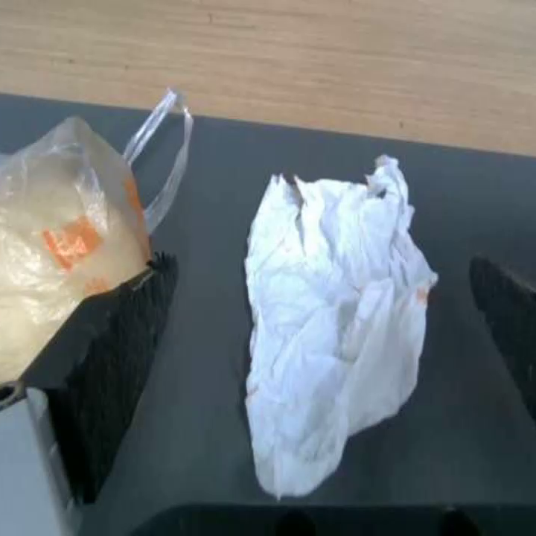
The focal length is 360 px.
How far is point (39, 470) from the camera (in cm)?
6.1
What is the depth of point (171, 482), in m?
0.131
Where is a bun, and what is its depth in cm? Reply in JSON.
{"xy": [24, 252], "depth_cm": 11.3}
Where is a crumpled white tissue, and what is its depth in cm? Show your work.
Pixel: (330, 320)
Edges: (252, 327), (426, 326)
Span in the image = √((426 − 252)² + (327 − 326)²) = 174 px
Physical span ≈ 7.6 cm
Depth = focal length × physical span ÷ span in the image = 360 × 7.6 ÷ 174 = 15.7 cm
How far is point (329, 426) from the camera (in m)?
0.135
